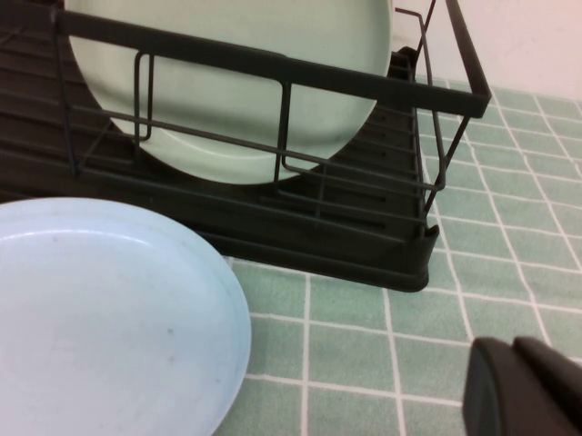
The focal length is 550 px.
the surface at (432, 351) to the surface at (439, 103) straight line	14 centimeters.
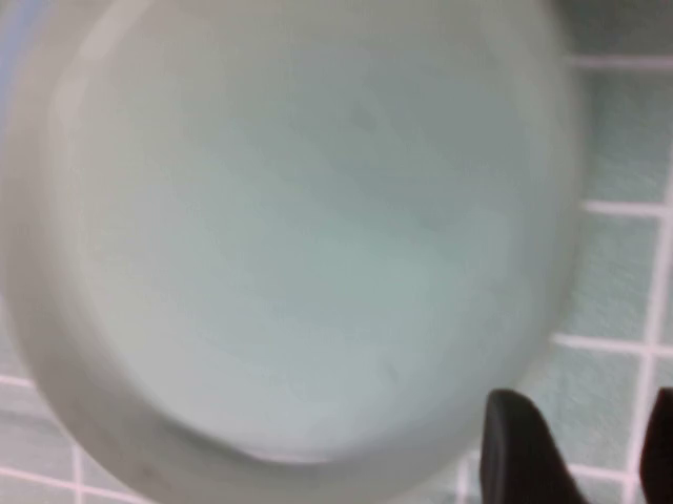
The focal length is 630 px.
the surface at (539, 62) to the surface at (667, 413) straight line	11 centimeters.
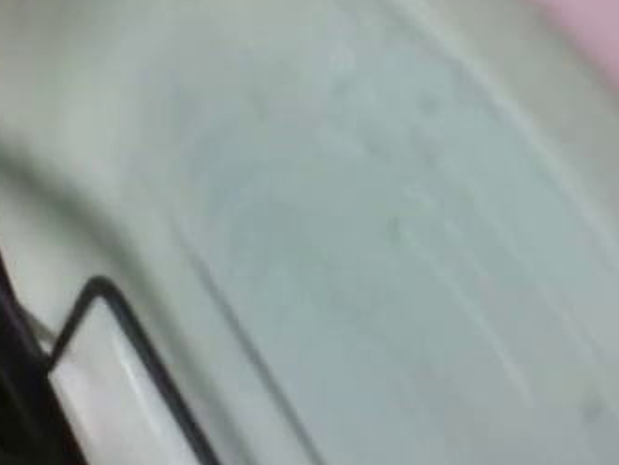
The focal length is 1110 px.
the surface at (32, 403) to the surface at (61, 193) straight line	7 centimeters.
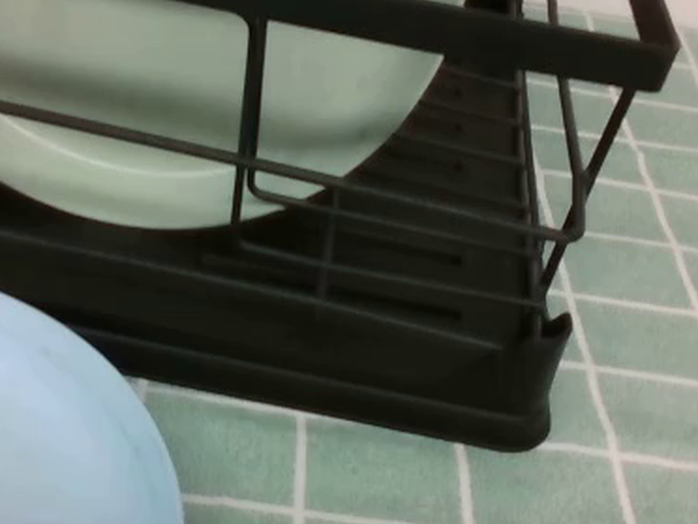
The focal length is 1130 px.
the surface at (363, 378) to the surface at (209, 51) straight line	11 centimeters.
